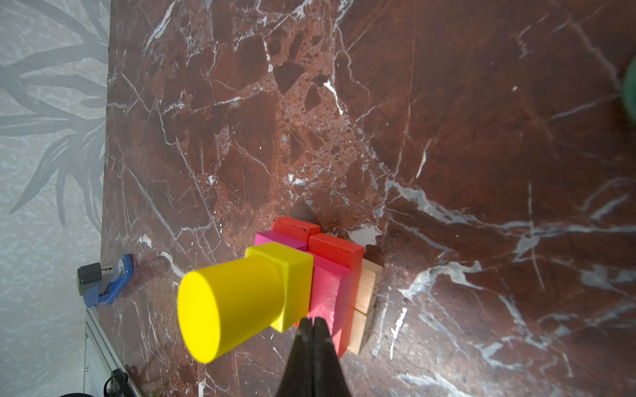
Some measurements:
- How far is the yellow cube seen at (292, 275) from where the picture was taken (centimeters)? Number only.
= 9.9
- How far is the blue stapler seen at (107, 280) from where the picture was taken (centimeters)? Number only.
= 35.7
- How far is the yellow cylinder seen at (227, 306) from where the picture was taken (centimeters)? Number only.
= 7.6
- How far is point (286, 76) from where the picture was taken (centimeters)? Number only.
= 17.9
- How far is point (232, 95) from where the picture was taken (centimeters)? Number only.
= 21.7
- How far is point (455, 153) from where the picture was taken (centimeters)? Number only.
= 11.6
